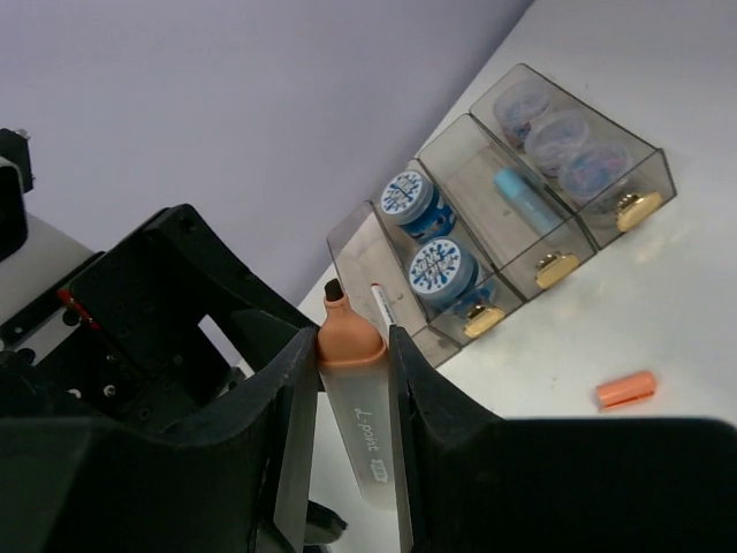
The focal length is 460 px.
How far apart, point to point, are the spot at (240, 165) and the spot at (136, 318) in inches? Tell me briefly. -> Somewhere around 16.9 in.
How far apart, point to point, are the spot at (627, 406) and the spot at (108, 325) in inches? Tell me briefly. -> Somewhere around 13.8 in.
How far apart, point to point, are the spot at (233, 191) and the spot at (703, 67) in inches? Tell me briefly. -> Somewhere around 20.7 in.
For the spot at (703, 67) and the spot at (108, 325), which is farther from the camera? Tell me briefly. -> Probably the spot at (703, 67).
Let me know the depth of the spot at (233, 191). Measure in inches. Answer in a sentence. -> The depth is 23.1 in.
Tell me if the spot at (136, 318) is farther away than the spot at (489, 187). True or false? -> false
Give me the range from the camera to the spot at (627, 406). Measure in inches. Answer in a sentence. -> It's 13.6 in away.
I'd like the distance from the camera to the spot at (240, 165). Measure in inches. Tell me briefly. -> 22.6 in, roughly.
